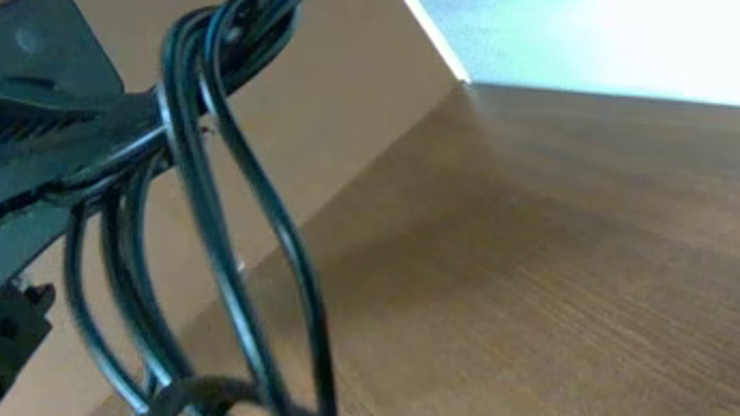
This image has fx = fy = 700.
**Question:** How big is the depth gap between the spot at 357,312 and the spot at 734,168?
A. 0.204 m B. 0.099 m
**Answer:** A. 0.204 m

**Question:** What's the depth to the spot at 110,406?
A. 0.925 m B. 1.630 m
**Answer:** A. 0.925 m

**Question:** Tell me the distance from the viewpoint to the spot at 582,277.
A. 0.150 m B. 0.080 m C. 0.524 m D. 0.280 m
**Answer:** C. 0.524 m

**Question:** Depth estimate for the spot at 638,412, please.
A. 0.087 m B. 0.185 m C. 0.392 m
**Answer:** C. 0.392 m

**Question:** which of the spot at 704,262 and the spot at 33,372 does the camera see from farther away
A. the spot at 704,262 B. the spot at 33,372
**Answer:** B. the spot at 33,372

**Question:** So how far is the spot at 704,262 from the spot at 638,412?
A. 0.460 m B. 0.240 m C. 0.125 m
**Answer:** C. 0.125 m

